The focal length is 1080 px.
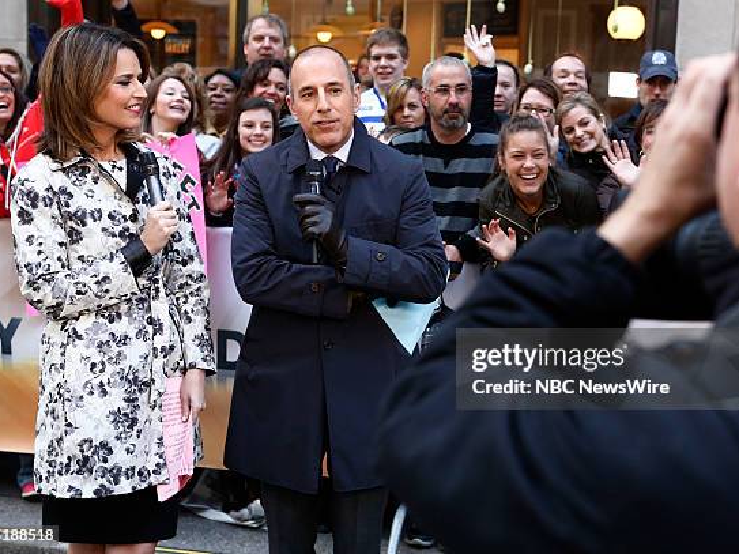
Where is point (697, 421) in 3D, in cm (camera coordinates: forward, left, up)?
(106, -32, -14)

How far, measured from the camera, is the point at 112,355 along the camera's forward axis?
3.55 m

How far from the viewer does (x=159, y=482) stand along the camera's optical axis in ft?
11.8

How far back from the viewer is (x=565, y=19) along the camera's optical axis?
10.8m

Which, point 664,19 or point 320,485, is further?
point 664,19

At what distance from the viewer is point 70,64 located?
143 inches

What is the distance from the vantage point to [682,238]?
1.18 metres

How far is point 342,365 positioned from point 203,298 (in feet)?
1.85

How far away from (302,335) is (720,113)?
2.65 metres

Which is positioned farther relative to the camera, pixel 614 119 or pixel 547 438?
pixel 614 119

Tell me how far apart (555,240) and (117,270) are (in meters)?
2.52

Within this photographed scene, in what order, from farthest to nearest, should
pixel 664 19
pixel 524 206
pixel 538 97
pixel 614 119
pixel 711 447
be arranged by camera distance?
pixel 664 19 → pixel 614 119 → pixel 538 97 → pixel 524 206 → pixel 711 447

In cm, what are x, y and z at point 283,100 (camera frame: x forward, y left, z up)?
(627, 49, 102)

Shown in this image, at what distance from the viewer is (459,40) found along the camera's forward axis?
35.4 feet

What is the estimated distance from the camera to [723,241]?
1150mm

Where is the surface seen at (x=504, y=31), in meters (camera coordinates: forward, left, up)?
(10.88, -1.35, 2.46)

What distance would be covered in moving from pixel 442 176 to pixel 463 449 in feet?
14.3

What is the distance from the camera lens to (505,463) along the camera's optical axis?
3.60ft

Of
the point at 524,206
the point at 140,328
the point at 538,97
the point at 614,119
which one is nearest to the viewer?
the point at 140,328

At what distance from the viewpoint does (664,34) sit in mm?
10018

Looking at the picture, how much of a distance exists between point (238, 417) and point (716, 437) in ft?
9.39

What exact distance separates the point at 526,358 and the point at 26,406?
450cm

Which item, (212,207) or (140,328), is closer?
(140,328)
